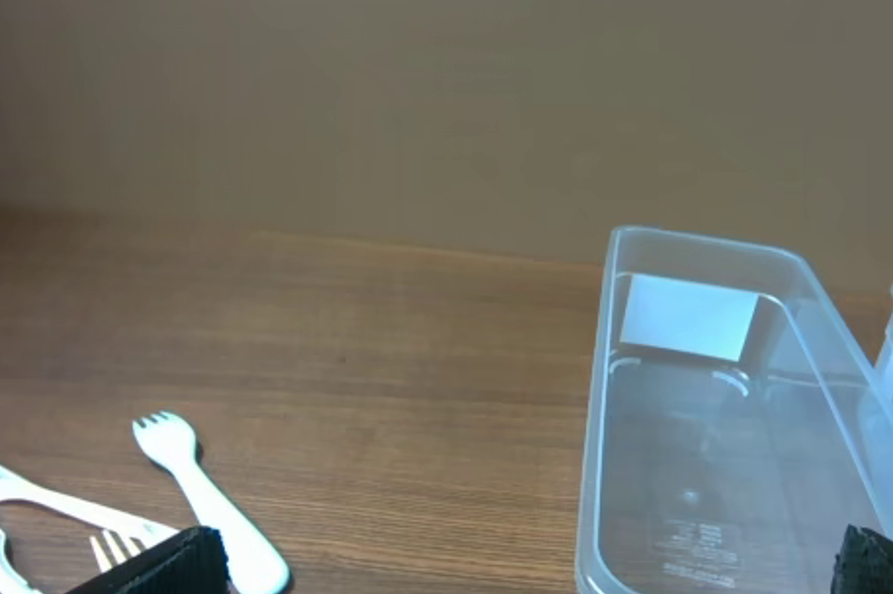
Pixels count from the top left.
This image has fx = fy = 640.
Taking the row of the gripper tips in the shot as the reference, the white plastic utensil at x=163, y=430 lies above it.
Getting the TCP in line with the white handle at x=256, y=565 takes 5 inches left and 6 inches down.
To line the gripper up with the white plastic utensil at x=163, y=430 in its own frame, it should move 8 inches left and 5 inches down.
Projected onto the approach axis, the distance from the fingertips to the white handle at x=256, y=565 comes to 5 inches.
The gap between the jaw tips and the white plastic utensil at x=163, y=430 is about 13 inches.
